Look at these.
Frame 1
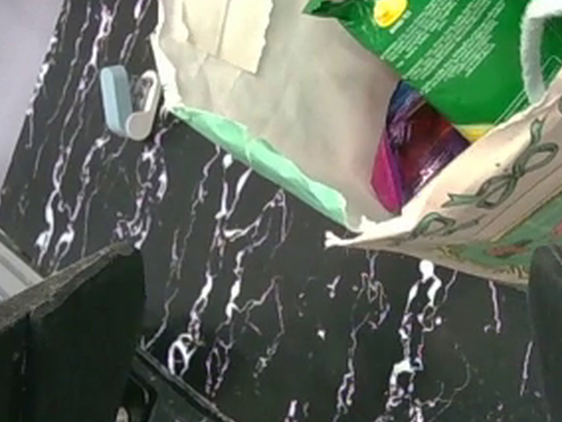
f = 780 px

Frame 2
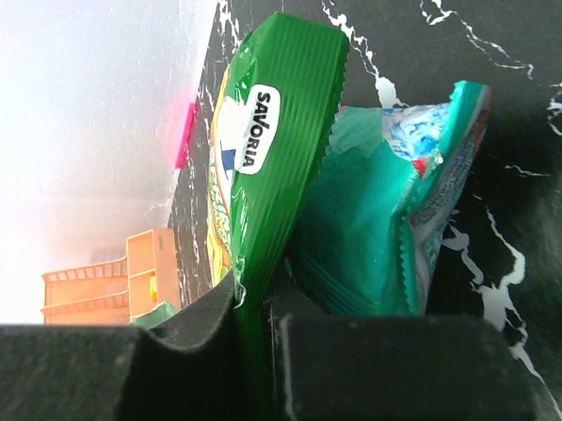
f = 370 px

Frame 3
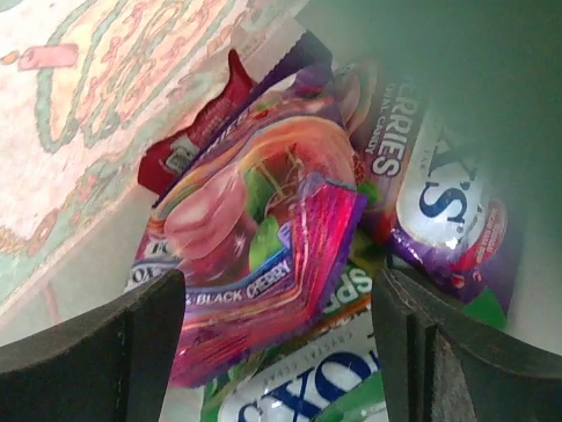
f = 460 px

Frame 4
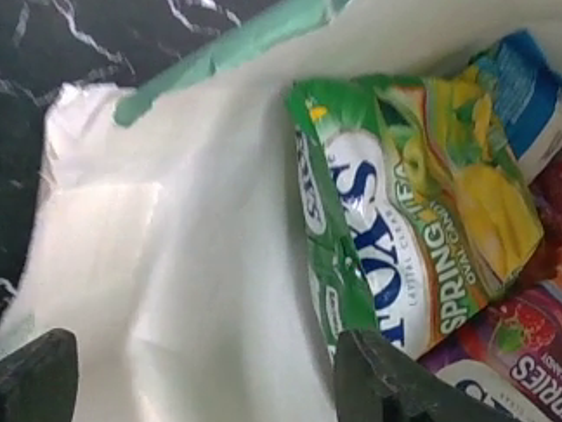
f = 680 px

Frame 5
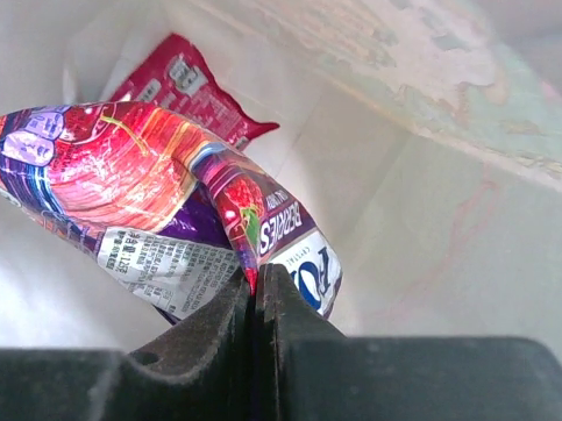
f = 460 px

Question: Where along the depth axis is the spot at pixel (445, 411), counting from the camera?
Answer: About 0.031 metres

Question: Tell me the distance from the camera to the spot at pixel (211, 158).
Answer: About 0.155 metres

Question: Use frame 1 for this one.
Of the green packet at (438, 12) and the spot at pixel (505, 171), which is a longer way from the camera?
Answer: The green packet at (438, 12)

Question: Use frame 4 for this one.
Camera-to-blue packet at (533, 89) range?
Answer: About 0.305 metres

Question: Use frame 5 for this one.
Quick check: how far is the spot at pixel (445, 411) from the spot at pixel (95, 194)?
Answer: About 0.141 metres

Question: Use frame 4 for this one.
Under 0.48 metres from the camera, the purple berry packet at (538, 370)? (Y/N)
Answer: Y

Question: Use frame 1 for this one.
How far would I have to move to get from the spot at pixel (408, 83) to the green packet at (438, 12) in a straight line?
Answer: About 0.033 metres

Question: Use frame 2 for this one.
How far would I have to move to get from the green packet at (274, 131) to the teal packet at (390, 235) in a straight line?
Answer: About 0.043 metres

